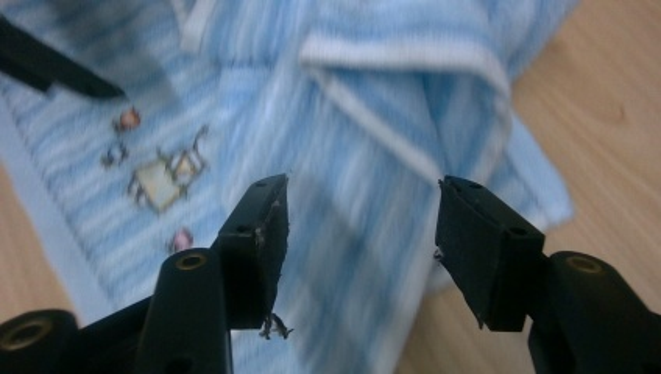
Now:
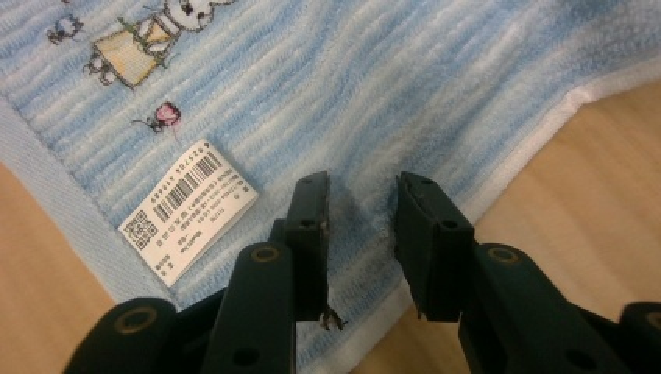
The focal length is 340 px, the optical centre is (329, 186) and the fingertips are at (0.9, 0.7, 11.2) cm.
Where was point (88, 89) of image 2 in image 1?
[124, 209]
